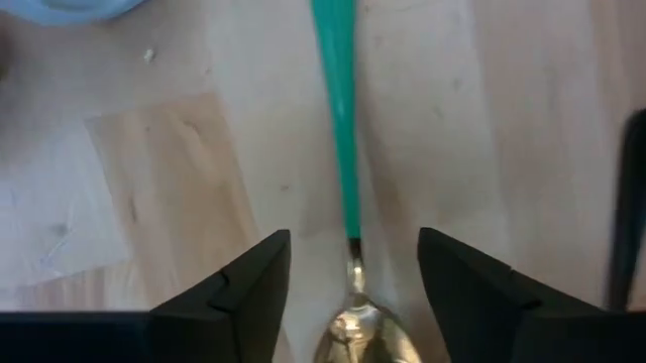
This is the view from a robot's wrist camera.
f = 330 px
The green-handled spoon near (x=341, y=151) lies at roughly 4.4 inches from the camera.
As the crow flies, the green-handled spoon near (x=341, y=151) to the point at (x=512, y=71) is 2.7 inches.
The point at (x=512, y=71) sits 4.6 inches from the camera.
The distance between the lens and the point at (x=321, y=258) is 4.7 inches.
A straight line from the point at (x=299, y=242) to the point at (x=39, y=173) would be 3.5 inches long.
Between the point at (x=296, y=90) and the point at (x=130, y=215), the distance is 2.8 inches.
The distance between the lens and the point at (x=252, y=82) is 4.3 inches.
